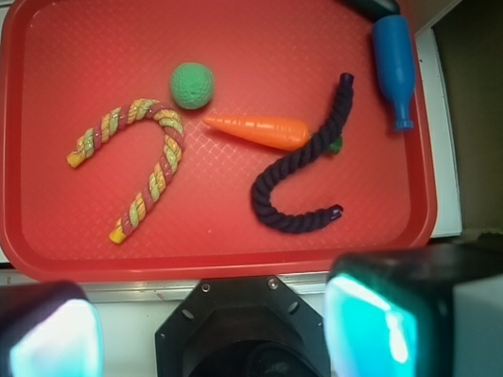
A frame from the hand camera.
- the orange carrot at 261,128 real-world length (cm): 8
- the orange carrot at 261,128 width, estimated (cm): 2
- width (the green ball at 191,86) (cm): 4
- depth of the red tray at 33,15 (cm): 29
